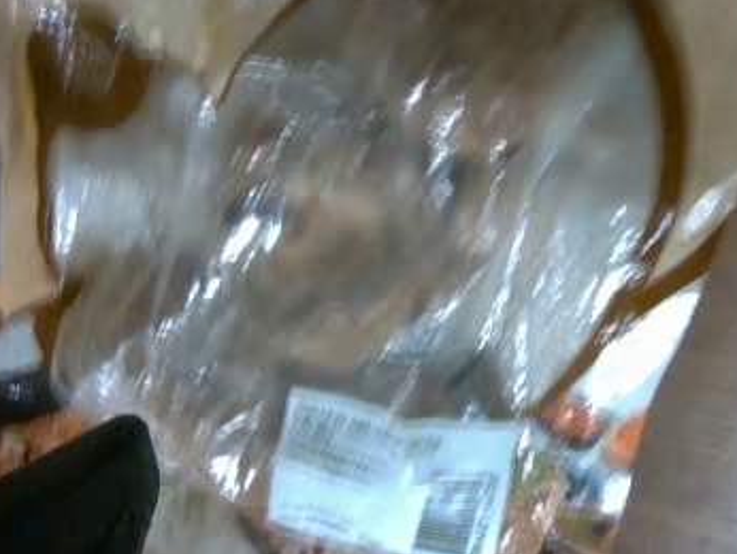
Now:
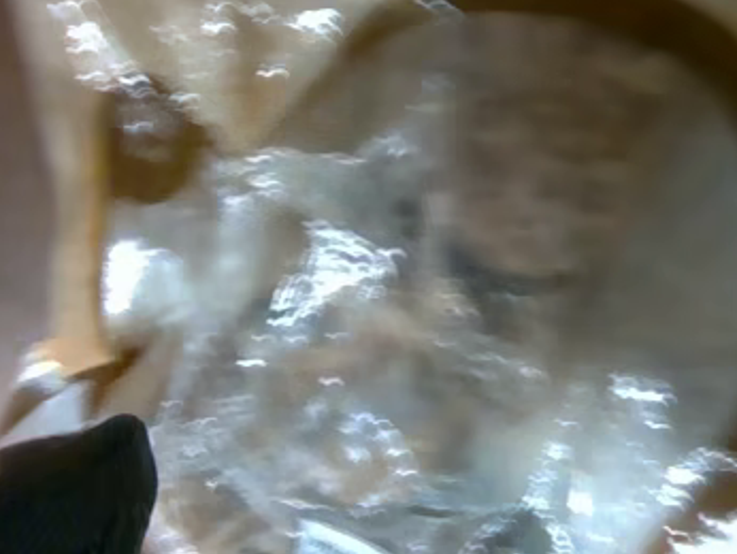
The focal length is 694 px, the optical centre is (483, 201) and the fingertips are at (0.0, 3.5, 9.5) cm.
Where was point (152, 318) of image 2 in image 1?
[103, 243]
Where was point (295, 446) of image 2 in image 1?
[275, 334]
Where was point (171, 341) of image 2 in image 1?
[126, 263]
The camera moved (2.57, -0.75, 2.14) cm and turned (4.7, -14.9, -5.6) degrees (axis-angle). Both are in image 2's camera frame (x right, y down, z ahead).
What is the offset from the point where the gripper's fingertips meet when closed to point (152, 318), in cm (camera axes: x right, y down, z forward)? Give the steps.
Same point in image 1: (103, 243)
Lens distortion: small
Without the rotation = (103, 243) rotated by (-4.7, 14.9, 5.6) degrees = (306, 268)
Shift in x = 306 - 152 = 154 px
Pixels from centre = 306 - 483 = -177 px
Depth = (focal length * move right - pixels from centre * move ahead) / shift = (694 * 2.57 - (-177) * 2.14) / 154 = (1783.58 - (-378.78)) / 154 = 2162.36 / 154 = 14.0 cm
Right of the camera = (x - centre x) * depth / focal length = (152 - 483) * 14.0 / 694 = -6.7 cm
Down from the camera = (y - centre y) * depth / focal length = (318 - 201) * 14.0 / 694 = 2.4 cm
Offset = (right, down, depth) - fingertips = (-6.7, 2.4, 14.0) - (0.0, 3.5, 9.5) = (-6.7, -1.1, 4.5) cm
Between the fingers? no
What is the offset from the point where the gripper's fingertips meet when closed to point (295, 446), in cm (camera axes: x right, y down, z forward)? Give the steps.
Same point in image 1: (275, 334)
Lens distortion: small
Without the rotation = (275, 334) rotated by (-4.7, 14.9, 5.6) degrees = (445, 375)
Shift in x = 445 - 295 = 150 px
Pixels from centre = 445 - 483 = -38 px
Depth = (focal length * move right - pixels from centre * move ahead) / shift = (694 * 2.57 - (-38) * 2.14) / 150 = (1783.58 - (-81.32)) / 150 = 1864.9 / 150 = 12.4 cm
Right of the camera = (x - centre x) * depth / focal length = (295 - 483) * 12.4 / 694 = -3.4 cm
Down from the camera = (y - centre y) * depth / focal length = (446 - 201) * 12.4 / 694 = 4.4 cm
Offset = (right, down, depth) - fingertips = (-3.4, 4.4, 12.4) - (0.0, 3.5, 9.5) = (-3.4, 0.9, 2.9) cm
Between the fingers? no
